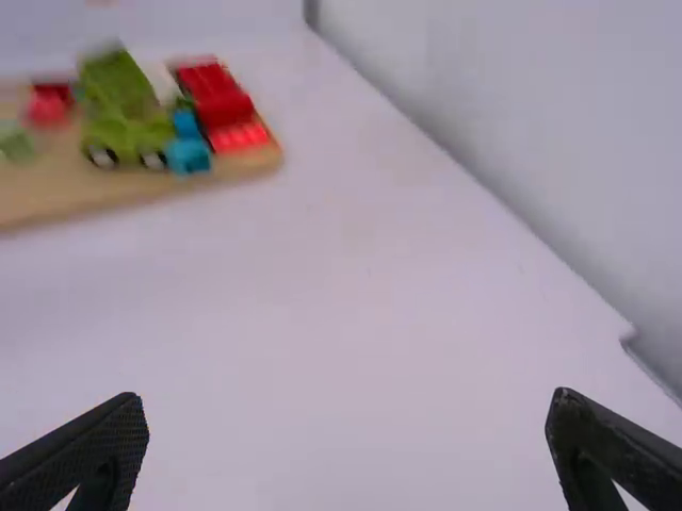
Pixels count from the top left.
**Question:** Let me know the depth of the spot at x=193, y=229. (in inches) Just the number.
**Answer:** 15.6

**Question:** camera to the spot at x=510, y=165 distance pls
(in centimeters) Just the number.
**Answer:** 46.7

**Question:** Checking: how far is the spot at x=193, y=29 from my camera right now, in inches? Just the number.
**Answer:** 27.1

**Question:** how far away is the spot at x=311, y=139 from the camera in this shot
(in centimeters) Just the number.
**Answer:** 51.4

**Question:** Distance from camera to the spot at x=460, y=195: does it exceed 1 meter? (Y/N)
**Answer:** N

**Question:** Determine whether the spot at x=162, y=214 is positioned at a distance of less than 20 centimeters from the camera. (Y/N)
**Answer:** N

